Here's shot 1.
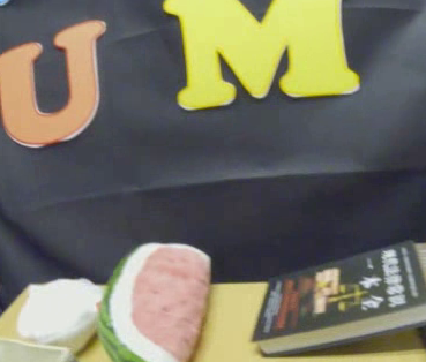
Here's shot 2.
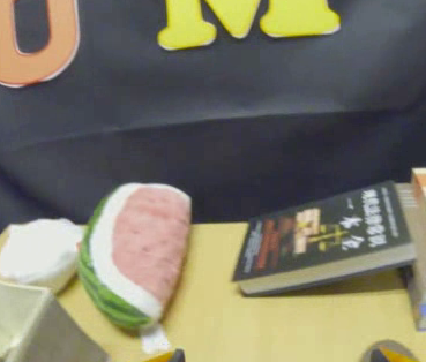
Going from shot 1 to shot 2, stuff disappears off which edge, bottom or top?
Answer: top
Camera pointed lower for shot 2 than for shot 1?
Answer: yes
